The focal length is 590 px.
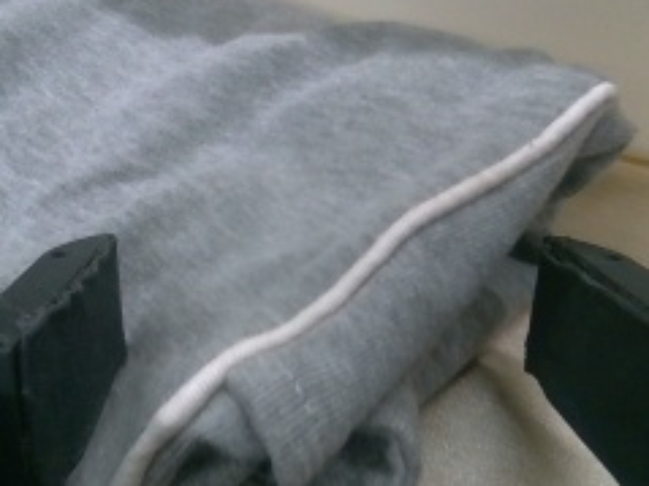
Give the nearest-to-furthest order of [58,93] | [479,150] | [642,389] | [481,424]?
[642,389]
[479,150]
[481,424]
[58,93]

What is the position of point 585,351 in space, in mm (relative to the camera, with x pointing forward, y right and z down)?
(81, 34, 14)

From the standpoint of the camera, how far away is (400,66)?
12.4cm

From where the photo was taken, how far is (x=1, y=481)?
0.200 feet

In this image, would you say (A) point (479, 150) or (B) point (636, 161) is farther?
(B) point (636, 161)

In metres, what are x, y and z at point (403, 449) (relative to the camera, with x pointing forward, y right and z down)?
(0.087, 0.011, 0.030)

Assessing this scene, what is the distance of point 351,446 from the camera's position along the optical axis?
0.292ft

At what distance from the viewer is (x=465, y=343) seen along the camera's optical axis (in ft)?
0.328

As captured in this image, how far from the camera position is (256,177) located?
10.5 cm

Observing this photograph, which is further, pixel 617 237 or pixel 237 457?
pixel 617 237

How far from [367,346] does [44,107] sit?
10.6 cm

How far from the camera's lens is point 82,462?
3.14 inches

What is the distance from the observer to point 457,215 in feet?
0.292

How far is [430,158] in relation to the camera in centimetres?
9.6

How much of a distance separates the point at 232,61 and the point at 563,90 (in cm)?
6.7

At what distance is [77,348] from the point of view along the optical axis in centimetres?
7.3

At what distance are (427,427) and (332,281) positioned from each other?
47 millimetres

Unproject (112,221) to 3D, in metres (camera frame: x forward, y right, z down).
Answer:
(0.104, -0.038, -0.004)

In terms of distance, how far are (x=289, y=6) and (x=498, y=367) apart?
0.363ft

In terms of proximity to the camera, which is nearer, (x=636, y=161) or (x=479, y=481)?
(x=479, y=481)

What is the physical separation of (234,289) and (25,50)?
110 millimetres

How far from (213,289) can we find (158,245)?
15mm

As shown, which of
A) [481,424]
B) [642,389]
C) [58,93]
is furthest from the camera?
[58,93]
